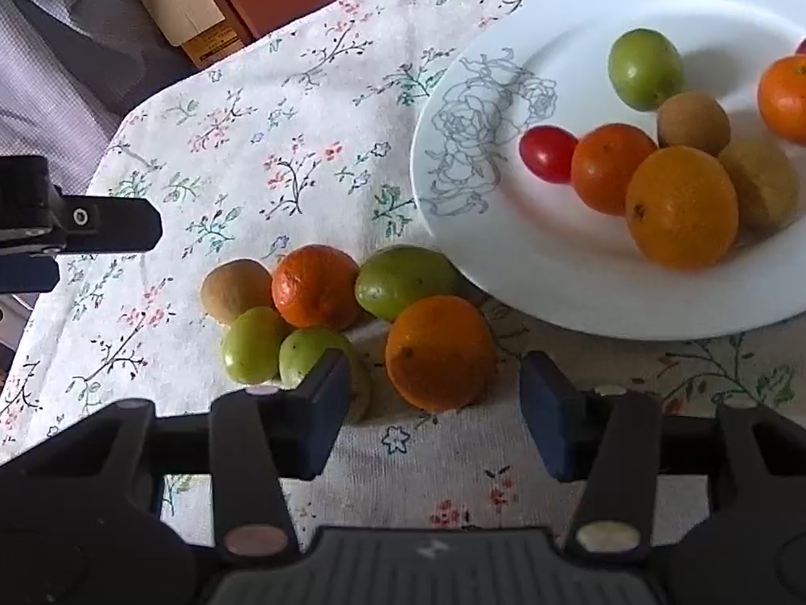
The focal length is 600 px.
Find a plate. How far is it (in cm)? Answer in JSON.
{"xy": [566, 265], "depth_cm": 18.1}
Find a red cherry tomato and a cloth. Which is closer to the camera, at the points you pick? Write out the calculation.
Red cherry tomato: pixel (544, 145), depth ≈ 20.6 cm
Cloth: pixel (289, 163), depth ≈ 30.2 cm
Comparison: 20.6 < 30.2
Closer: red cherry tomato
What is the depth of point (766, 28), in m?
0.22
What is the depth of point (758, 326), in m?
0.14
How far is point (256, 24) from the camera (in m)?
0.40
